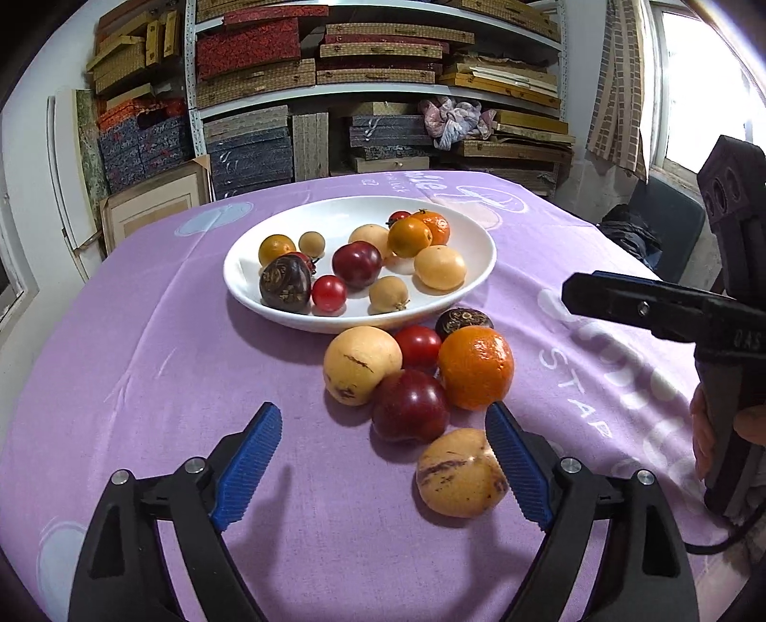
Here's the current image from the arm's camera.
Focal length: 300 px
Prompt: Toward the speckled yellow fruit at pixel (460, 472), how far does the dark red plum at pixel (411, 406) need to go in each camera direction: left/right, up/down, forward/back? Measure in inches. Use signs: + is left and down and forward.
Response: [-0.7, 0.9, -1.1]

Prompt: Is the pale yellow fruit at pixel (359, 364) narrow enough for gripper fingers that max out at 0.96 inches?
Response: No

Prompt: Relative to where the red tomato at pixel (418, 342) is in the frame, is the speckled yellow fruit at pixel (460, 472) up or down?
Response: down

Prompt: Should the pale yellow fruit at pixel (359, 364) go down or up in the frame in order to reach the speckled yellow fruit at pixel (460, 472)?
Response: down

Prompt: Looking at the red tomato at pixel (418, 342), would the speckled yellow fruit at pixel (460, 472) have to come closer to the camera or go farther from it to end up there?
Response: farther

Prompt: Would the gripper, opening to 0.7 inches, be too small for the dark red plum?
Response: Yes

